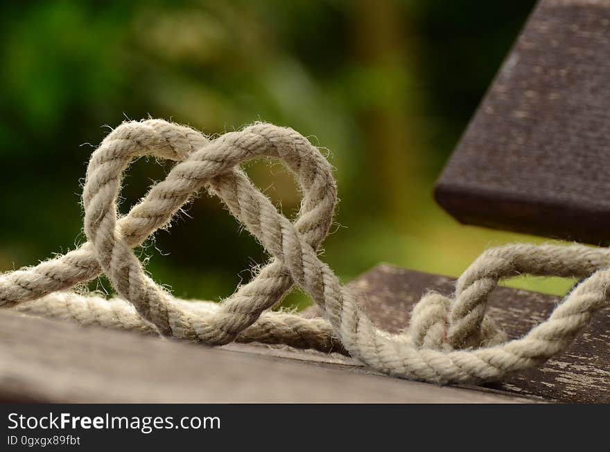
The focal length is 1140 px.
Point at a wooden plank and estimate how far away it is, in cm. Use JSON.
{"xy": [514, 318], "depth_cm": 46.9}
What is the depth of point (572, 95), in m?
0.514
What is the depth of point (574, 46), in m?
0.530
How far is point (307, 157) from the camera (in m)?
0.397
